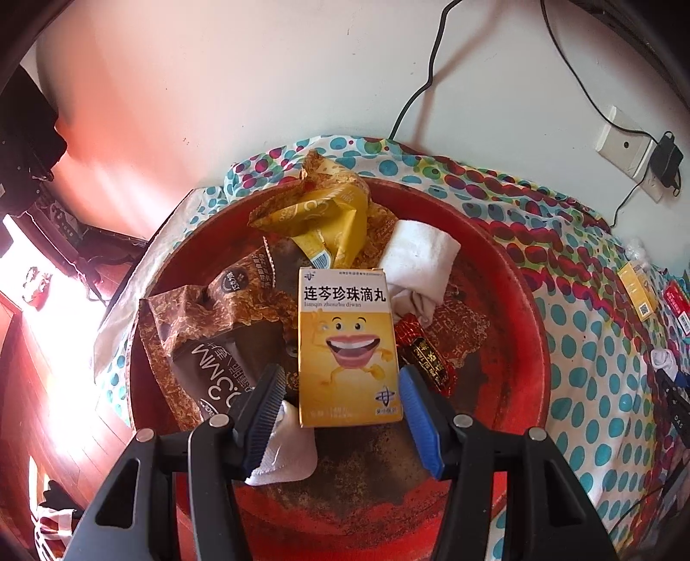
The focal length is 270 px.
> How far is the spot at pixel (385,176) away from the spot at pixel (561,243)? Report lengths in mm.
253 millimeters
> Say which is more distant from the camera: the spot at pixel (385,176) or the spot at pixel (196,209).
The spot at pixel (196,209)
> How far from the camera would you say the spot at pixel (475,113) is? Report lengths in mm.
257 millimeters
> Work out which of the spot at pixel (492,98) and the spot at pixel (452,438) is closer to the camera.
The spot at pixel (452,438)
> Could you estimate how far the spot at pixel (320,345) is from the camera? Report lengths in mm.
111 millimeters
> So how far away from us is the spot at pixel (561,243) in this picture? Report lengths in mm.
253 millimeters
